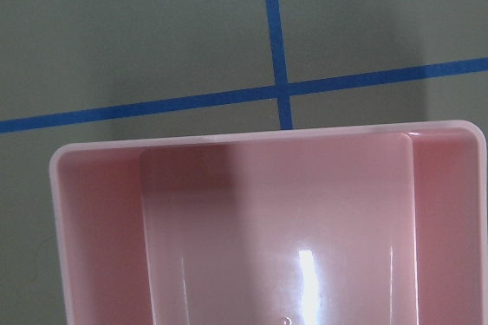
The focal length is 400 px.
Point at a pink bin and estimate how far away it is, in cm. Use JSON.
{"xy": [321, 243], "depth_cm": 32.7}
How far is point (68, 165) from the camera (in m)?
0.24
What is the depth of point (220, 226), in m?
0.33
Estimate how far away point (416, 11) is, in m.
0.31
